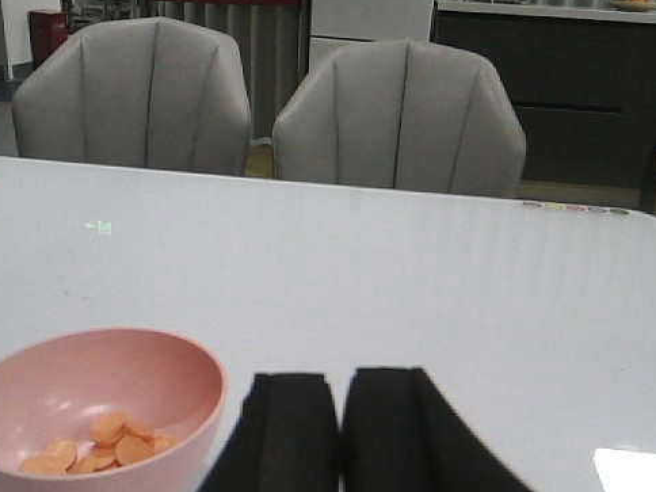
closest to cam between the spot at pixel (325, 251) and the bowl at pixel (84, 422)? The bowl at pixel (84, 422), I think.
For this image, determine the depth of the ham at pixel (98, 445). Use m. It's 0.382 m away.
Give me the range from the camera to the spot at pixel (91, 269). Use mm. 624 mm.
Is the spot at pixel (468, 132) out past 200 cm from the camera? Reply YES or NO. NO
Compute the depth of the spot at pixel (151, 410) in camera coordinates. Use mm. I'd say 411 mm.
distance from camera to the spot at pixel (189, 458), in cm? Roughly 33.2 cm from the viewpoint.
